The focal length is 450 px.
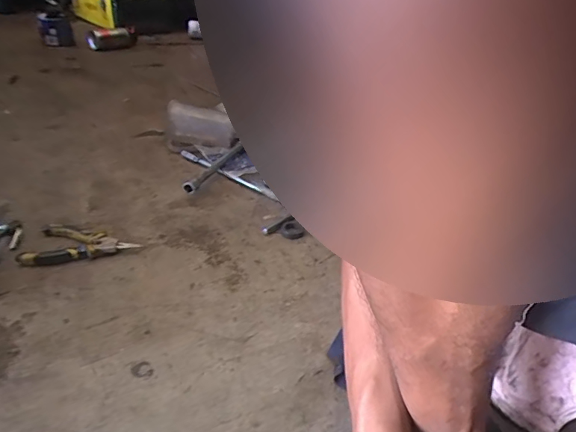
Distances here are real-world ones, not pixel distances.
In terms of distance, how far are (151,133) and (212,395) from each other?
78.9cm

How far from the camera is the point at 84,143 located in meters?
1.022

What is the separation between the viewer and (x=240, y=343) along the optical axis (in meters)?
0.533

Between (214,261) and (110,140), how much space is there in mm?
560

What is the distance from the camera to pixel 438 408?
280 mm

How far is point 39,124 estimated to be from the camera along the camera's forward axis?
44.87 inches

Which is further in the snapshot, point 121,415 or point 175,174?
point 175,174

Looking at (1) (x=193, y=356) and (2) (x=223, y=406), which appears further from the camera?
(1) (x=193, y=356)

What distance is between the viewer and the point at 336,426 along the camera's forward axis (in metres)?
0.448

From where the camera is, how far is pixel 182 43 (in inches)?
87.59

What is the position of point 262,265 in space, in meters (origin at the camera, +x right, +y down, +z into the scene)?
(-0.037, 0.073, 0.660)

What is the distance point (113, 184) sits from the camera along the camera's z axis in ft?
2.811

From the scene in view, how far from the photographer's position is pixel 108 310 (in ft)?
1.879

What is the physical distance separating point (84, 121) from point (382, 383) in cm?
112.8

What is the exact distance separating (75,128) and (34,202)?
40.2cm

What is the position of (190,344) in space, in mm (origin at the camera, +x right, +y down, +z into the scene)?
(-113, 151, 527)

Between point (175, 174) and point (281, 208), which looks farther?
point (175, 174)

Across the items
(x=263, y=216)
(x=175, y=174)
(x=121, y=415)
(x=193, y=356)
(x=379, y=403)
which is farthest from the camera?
(x=175, y=174)

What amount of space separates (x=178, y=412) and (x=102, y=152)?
27.68 inches

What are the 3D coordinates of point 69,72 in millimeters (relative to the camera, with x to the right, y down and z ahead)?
(-769, -508, 1615)

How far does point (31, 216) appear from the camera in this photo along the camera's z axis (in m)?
0.752

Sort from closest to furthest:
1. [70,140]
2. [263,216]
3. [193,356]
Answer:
[193,356], [263,216], [70,140]

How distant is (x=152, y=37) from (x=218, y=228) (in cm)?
181.6
